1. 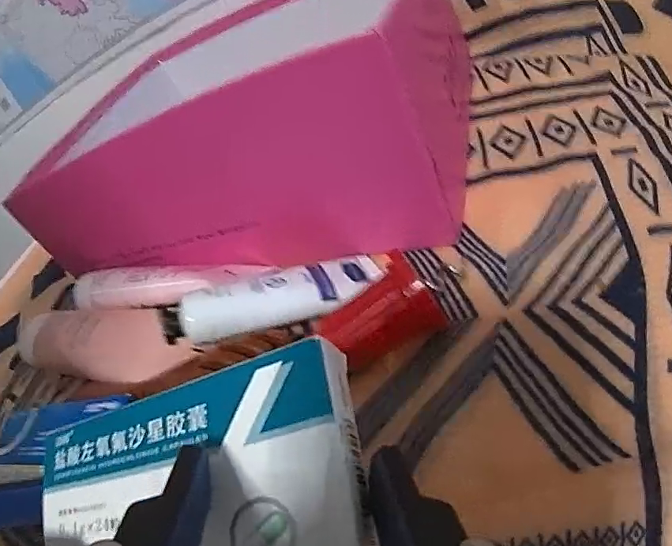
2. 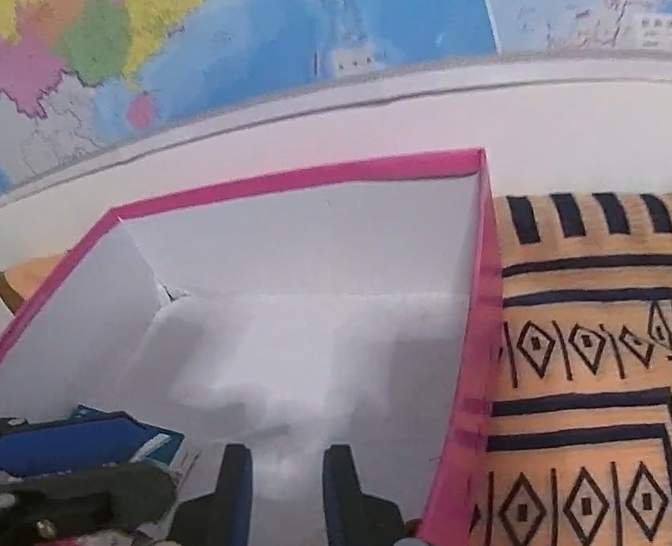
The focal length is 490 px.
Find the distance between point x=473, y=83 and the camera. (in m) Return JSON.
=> {"value_m": 0.28}
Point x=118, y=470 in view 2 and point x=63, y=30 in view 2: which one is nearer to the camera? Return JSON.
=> {"value": "point x=118, y=470 in view 2"}
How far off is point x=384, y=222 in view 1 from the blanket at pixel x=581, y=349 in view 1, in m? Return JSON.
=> {"value_m": 0.11}
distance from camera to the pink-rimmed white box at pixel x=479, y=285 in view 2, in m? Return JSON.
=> {"value_m": 0.18}
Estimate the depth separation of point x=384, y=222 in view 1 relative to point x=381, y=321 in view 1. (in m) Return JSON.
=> {"value_m": 0.05}
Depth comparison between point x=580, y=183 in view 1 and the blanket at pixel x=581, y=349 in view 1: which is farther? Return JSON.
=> {"value": "point x=580, y=183 in view 1"}
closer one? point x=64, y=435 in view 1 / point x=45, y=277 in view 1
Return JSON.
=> {"value": "point x=64, y=435 in view 1"}
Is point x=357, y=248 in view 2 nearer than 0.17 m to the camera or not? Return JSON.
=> {"value": false}
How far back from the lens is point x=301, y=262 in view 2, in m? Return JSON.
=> {"value_m": 0.34}
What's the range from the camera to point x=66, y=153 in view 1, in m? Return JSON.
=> {"value_m": 0.34}
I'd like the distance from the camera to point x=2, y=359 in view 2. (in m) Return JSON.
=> {"value_m": 0.27}
